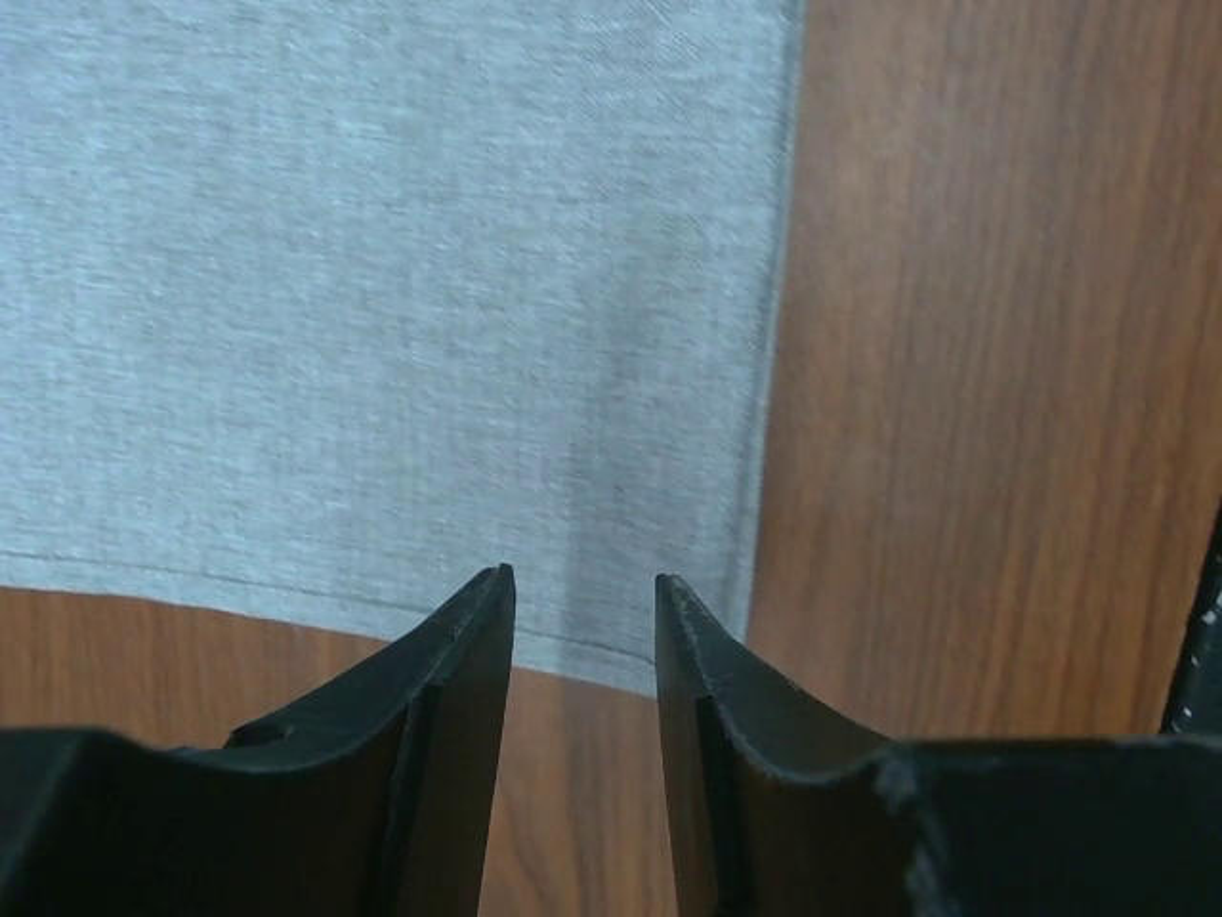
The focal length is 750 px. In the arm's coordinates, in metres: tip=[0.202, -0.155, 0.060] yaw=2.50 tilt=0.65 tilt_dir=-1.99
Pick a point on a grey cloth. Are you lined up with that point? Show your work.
Grey cloth: pixel (388, 295)
Where the gripper would land if lowered straight down: (620, 520)
Gap right in the picture ≈ -0.059 m
Gap up in the picture ≈ 0.057 m
Picture right, in the arm's axes = (cos(yaw), sin(yaw)) = (cos(2.50), sin(2.50)) = (-0.801, 0.598)
Picture up, in the arm's axes = (-sin(yaw), cos(yaw)) = (-0.598, -0.801)
Move = gap right * picture right + gap up * picture up = -0.059 * (-0.801, 0.598) + 0.057 * (-0.598, -0.801) = (0.013, -0.081) m
Goal = tip + move = (0.202, -0.155) + (0.013, -0.081) = (0.215, -0.236) m
Distance to move = sqrt(0.013^2 + (-0.081)^2) = 0.082 m
Lined up (within 0.02 m)? 0.082 >= 0.02, so no
